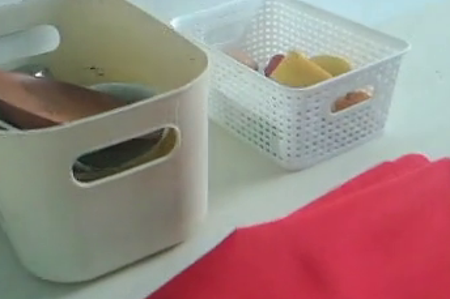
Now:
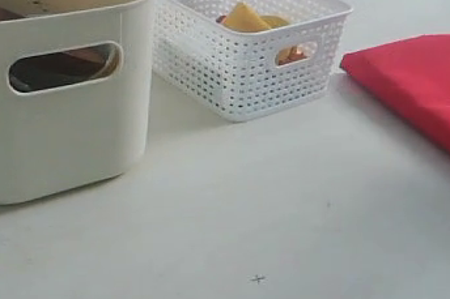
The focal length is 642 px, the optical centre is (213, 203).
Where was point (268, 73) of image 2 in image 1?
[325, 121]
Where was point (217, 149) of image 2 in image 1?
[278, 204]
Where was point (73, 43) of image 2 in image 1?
[131, 133]
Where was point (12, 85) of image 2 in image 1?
[76, 178]
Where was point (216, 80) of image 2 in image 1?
[272, 131]
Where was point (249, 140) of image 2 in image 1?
[310, 191]
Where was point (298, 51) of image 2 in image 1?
[355, 95]
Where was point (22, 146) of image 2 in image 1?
[89, 232]
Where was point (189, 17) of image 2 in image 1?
[241, 71]
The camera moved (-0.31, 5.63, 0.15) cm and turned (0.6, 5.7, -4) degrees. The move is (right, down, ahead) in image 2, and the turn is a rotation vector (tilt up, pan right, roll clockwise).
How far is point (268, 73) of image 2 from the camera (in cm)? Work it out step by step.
In image 1: (325, 121)
Lens distortion: small
Corrected for the turn = (325, 121) rotated by (-0.6, -5.7, 4) degrees = (265, 135)
Shift in y = 135 − 73 = 62 px
Pixels from centre = 135 − 203 = -68 px
Depth = (focal length × move down − pixels from centre × move ahead) / shift = (642 × 5.63 − (-68) × 0.15) / 62 = (3614.46 − (-10.2)) / 62 = 3624.66 / 62 = 58.5 cm
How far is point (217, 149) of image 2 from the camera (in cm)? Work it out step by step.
In image 1: (278, 204)
Lens distortion: small
Corrected for the turn = (278, 204) rotated by (-0.6, -5.7, 4) degrees = (214, 213)
Shift in y = 213 − 149 = 64 px
Pixels from centre = 213 − 203 = 10 px
Depth = (focal length × move down − pixels from centre × move ahead) / shift = (642 × 5.63 − 10 × 0.15) / 64 = (3614.46 − 1.5) / 64 = 3612.96 / 64 = 56.5 cm
